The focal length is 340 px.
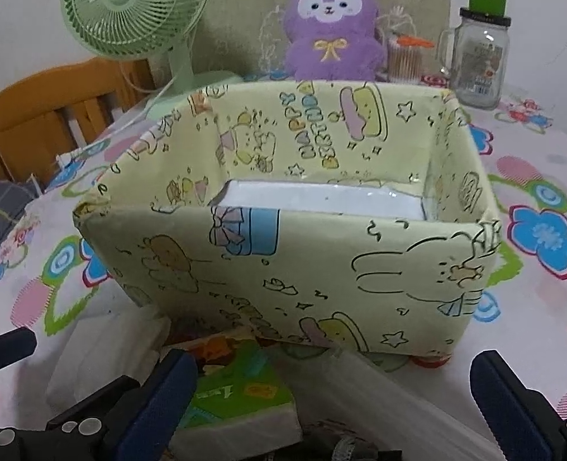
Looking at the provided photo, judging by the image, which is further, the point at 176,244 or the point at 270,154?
the point at 270,154

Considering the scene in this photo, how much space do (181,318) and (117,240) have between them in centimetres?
6.8

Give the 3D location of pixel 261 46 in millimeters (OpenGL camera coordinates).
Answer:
(-49, 328, -555)

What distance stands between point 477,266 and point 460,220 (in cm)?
3.4

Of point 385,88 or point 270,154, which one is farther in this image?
point 270,154

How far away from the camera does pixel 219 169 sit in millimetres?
285

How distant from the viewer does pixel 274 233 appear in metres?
0.124

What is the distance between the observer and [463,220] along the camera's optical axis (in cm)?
13.6

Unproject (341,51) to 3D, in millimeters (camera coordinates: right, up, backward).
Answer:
(70, 241, -414)

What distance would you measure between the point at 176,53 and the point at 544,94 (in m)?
0.636

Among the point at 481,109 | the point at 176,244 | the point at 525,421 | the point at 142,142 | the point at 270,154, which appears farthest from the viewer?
the point at 481,109

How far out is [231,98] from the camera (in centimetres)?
25.1

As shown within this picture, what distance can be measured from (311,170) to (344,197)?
3.4cm

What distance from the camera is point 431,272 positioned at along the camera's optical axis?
11.9 centimetres

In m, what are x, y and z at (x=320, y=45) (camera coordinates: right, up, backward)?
(0.042, 0.252, -0.417)

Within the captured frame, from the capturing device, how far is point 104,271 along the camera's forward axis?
10.38 inches

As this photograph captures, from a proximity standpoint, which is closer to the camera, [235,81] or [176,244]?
[176,244]

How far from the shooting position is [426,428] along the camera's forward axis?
141 millimetres

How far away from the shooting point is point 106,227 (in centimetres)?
14.5

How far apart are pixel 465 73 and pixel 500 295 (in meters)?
0.339

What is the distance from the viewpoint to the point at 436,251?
111 millimetres

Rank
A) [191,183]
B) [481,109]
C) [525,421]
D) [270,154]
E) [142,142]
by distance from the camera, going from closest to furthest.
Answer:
1. [525,421]
2. [142,142]
3. [191,183]
4. [270,154]
5. [481,109]

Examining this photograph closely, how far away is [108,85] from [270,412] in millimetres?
720
